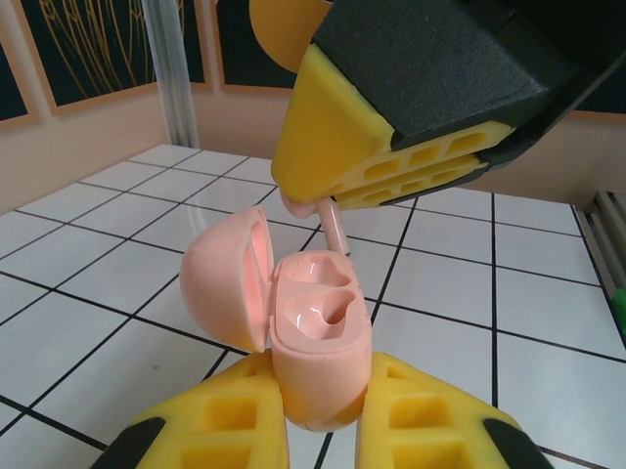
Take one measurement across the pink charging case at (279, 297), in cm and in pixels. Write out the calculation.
Physical span ≈ 4.5 cm
Edges: (211, 226), (366, 388)
Span in the image = √((366 - 211)² + (388 - 226)²) = 224 px
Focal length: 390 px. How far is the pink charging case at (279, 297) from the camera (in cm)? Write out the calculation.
Depth = focal length · physical span / span in the image = 390 · 4.5 / 224 = 7.8 cm
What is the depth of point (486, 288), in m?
0.37
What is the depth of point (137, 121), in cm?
68.7
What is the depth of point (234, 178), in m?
0.60
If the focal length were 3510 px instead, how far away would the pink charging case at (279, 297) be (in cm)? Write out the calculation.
Depth = focal length · physical span / span in the image = 3510 · 4.5 / 224 = 70.5 cm
